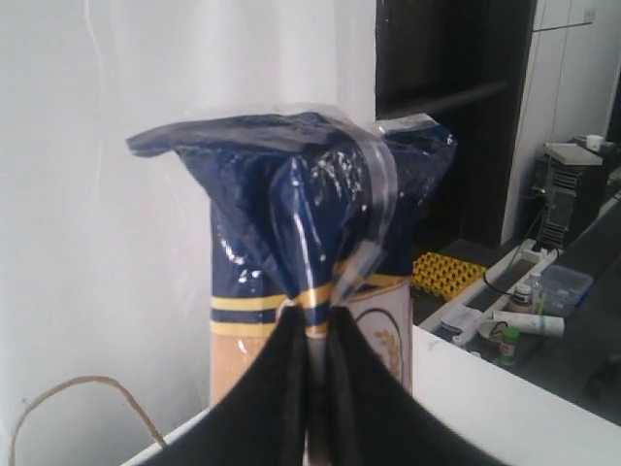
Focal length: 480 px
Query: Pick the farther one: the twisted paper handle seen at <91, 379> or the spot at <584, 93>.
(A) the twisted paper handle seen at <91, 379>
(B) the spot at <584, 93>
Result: B
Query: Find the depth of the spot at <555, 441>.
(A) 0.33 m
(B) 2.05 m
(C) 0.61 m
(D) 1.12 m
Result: C
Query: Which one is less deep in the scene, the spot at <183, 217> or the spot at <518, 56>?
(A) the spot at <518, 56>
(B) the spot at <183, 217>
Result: B
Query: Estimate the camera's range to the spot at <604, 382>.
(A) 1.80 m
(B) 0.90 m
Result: A
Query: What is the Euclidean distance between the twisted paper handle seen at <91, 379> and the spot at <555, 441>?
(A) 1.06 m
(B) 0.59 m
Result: B
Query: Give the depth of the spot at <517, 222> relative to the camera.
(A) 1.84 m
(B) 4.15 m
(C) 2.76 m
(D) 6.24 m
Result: C
